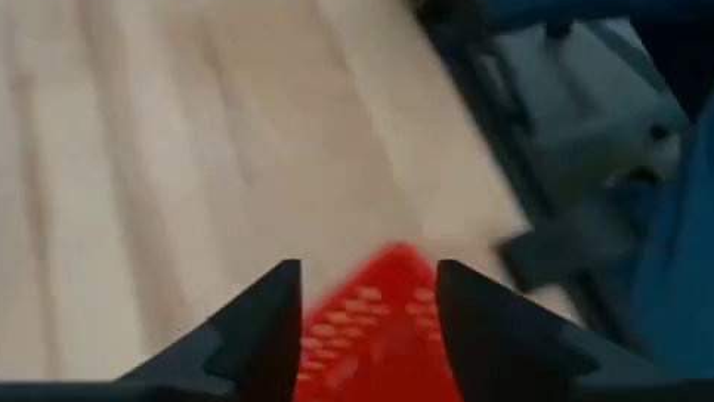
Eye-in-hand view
Question: Checking: how far is point [362, 297] from point [388, 6] (cm)? Return JSON.
Answer: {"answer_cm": 17.3}

Question: what is distance between point [79, 188] and point [512, 331]
Answer in cm. Return JSON.
Answer: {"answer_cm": 24.5}

Question: Report the point-to-point distance between point [420, 219] and point [204, 278]. Answer in cm. Return JSON.
Answer: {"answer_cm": 10.6}

Question: Is point [512, 331] further back in the scene than point [420, 219]? Return JSON.
Answer: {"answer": false}

Question: What's the distance from my viewpoint to point [463, 80] (cm)? Return JSON.
Answer: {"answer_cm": 24.9}

Question: Is point [204, 278] in excess of 10 centimeters from the lens? Return JSON.
Answer: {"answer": true}

